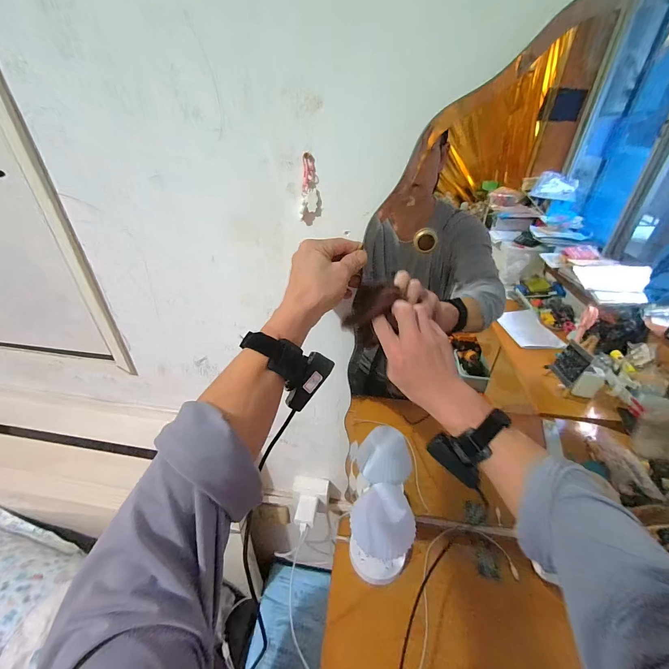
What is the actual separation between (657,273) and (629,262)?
37.87 inches

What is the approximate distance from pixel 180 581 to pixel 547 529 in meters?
0.319

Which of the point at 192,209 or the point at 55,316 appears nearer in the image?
the point at 192,209

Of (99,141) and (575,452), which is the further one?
(575,452)

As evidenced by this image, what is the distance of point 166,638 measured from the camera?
0.180 metres

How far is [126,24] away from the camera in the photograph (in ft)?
1.138

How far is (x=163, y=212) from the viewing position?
46.8 cm

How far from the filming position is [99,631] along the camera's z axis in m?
0.174

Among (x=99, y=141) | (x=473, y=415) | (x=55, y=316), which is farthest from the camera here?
(x=55, y=316)

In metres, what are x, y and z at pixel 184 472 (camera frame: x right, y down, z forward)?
(-0.112, 0.103, 0.236)

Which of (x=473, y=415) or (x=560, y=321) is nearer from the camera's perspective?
(x=473, y=415)

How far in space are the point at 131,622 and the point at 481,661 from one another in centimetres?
73.7

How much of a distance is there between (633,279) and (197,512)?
1.877m

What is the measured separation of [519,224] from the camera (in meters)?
2.182

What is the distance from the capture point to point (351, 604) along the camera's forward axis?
0.678 metres

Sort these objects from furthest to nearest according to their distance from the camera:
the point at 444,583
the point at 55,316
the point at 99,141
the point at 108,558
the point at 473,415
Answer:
the point at 444,583 > the point at 55,316 > the point at 99,141 > the point at 473,415 > the point at 108,558

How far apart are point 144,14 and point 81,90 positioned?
12.8cm

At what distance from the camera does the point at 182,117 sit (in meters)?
0.388

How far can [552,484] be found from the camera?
307 mm

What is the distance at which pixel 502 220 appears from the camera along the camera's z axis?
2.282 metres

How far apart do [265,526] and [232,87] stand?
48.43 inches

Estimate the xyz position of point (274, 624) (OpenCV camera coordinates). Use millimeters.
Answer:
(-189, 907, 983)

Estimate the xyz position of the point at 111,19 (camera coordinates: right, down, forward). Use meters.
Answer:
(-0.245, -0.347, 0.346)
